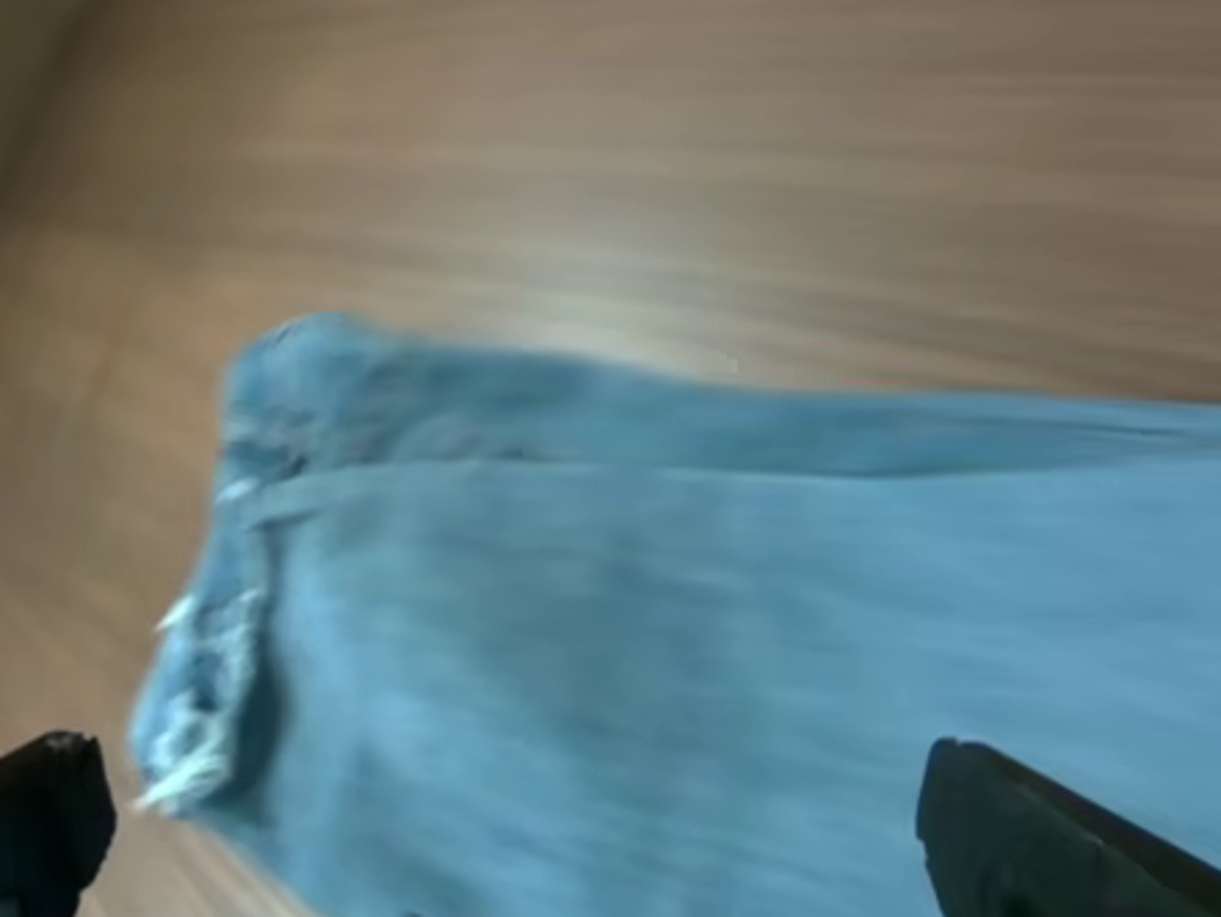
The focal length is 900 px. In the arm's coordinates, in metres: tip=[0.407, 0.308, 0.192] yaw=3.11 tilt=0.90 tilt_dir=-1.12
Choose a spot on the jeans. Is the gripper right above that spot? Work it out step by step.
Jeans: at (598, 617)
Where the gripper would land: (871, 775)
Gap right in the image ≈ -0.076 m
Gap up in the image ≈ 0.049 m
Image right, in the arm's axes = (cos(yaw), sin(yaw)) = (cos(3.11), sin(3.11)) = (-1.000, 0.032)
Image up, in the arm's axes = (-sin(yaw), cos(yaw)) = (-0.032, -1.000)
Move = gap right × image right + gap up × image up = -0.076 × (-1.000, 0.032) + 0.049 × (-0.032, -1.000) = (0.074, -0.051) m
New position = tip + move = (0.407, 0.308) + (0.074, -0.051) = (0.481, 0.257) m
Distance to move = √(0.074² + (-0.051)²) = 0.090 m
Lined up (within 0.02 m)? 0.090 ≥ 0.02, so no
